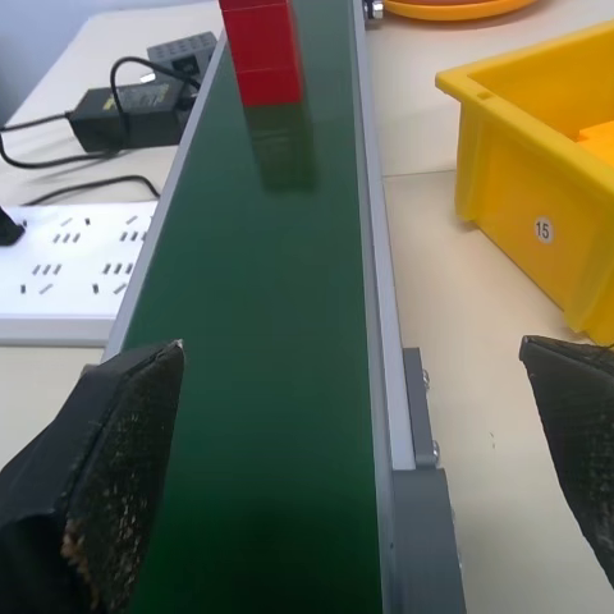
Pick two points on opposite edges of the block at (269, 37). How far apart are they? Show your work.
Actual size ≈ 3.2 cm
Opposite edges: (230, 42), (294, 34)
Size in the image = √((294 - 230)² + (42 - 34)²) = 64 px
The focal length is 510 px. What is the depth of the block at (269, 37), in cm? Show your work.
Depth = focal length × actual size / size in the image = 510 × 3.2 / 64 = 25.5 cm
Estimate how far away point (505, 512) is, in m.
0.186
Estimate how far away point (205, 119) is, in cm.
26.1
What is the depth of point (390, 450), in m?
0.129
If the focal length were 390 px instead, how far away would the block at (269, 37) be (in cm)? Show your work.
Depth = focal length × actual size / size in the image = 390 × 3.2 / 64 = 19.5 cm
